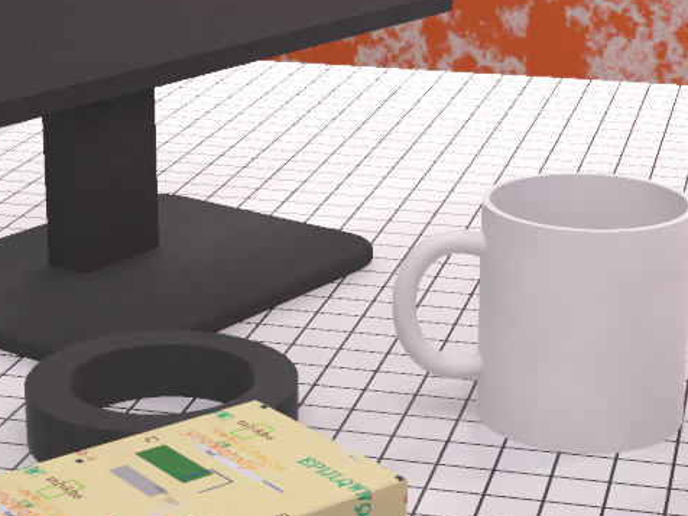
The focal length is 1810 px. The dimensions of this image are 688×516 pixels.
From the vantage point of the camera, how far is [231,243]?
95.0 centimetres

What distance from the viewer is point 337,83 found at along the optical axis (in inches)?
53.80

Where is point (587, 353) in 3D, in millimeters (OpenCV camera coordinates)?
(95, 37, 708)

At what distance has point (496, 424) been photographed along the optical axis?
739 millimetres

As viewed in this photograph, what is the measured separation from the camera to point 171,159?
1.151 meters

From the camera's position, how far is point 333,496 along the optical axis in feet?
1.930

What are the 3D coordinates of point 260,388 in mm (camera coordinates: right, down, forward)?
(-33, 52, 723)

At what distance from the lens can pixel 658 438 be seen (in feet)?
2.395

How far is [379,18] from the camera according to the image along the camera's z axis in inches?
41.38

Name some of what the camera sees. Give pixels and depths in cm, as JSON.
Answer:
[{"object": "monitor", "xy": [93, 48], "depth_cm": 86.2}, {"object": "mug", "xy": [570, 310], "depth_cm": 70.4}]

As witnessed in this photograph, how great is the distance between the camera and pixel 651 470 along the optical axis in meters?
0.706
